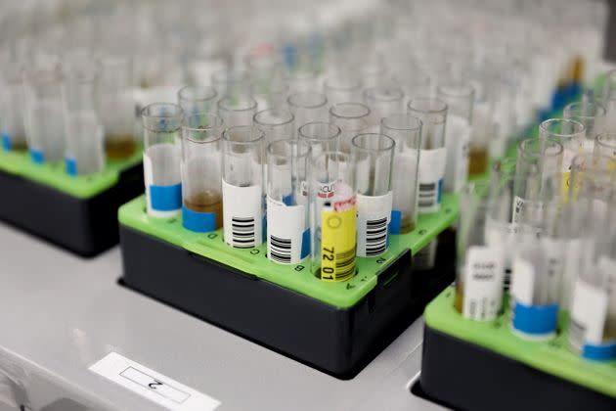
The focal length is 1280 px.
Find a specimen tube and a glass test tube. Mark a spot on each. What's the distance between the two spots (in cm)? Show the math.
Specimen tube: pixel (201, 172), depth ≈ 66.3 cm
Glass test tube: pixel (478, 256), depth ≈ 57.5 cm
Difference across the image ≈ 13.7 cm
Depth difference = 66.3 − 57.5 = 8.8 cm
Straight-line distance = √(difference across the image² + depth difference²) = √(13.7² + 8.8²) = 16.3 cm
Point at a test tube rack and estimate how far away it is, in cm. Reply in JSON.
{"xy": [286, 289], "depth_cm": 62.6}
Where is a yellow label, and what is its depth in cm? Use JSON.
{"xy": [338, 244], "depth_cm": 60.7}
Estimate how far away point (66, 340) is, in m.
0.654
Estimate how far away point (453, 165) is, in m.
0.711
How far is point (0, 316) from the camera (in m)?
0.674
